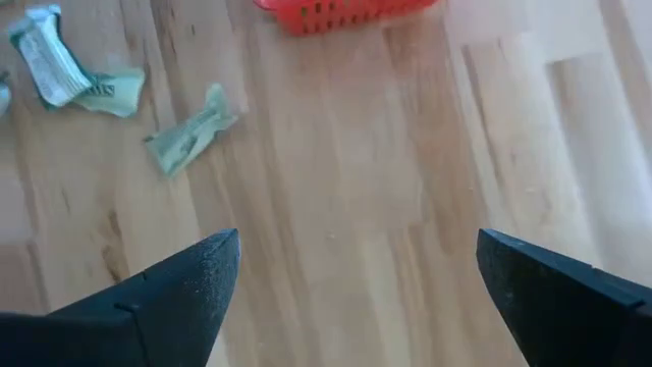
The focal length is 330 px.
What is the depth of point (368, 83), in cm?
19.7
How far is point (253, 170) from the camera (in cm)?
19.2
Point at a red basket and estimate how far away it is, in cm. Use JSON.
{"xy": [307, 16], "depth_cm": 16.8}
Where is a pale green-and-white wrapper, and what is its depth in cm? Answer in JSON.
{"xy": [175, 146], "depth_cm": 19.1}
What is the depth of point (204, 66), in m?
0.195
